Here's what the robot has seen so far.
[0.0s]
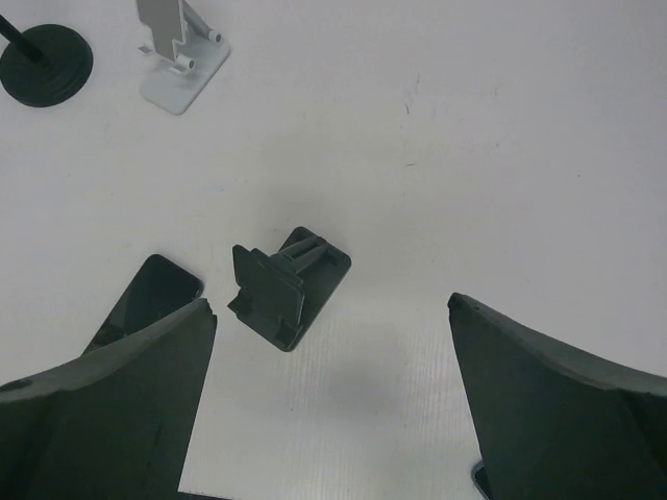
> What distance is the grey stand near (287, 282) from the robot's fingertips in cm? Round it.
17
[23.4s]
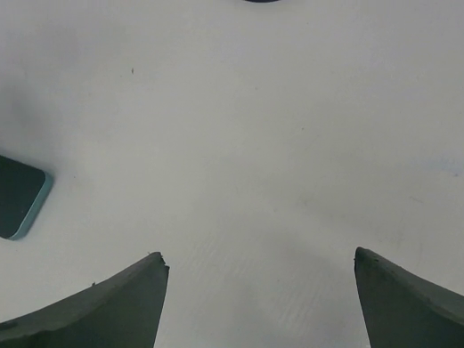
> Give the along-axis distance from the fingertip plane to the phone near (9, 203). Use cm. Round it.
13
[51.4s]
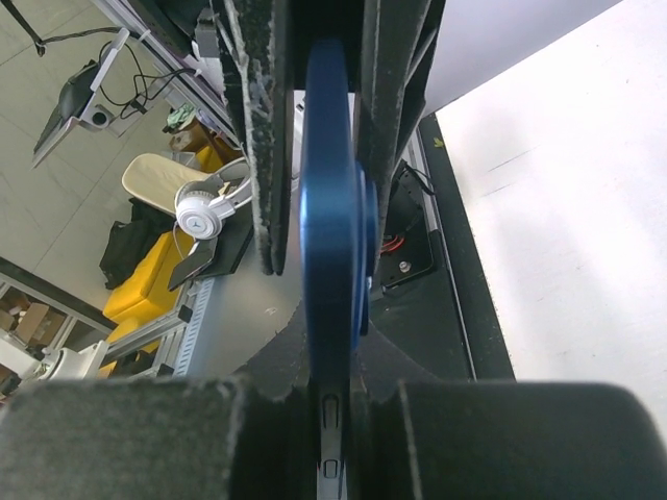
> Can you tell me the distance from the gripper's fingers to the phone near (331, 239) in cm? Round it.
10
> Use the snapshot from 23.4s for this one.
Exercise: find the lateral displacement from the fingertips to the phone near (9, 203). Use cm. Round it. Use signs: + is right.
-24
